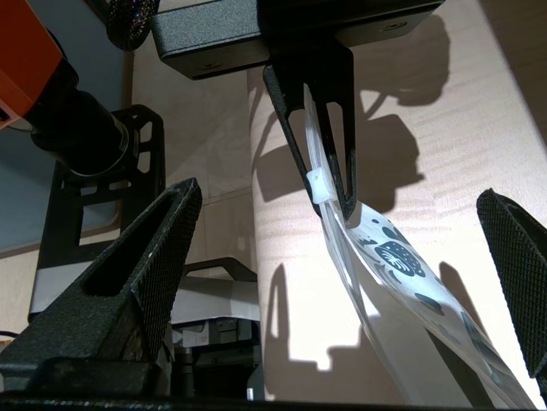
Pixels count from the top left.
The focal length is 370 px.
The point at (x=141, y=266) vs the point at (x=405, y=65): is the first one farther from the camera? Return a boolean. false
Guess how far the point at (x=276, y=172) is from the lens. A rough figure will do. 281mm
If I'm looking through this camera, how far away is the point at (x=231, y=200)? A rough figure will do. 1198mm
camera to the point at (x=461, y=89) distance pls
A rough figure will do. 260mm
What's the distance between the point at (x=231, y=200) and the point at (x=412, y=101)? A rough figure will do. 962mm
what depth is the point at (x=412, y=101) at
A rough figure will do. 268mm
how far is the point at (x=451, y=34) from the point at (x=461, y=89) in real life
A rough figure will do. 54mm
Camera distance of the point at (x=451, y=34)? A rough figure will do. 280mm
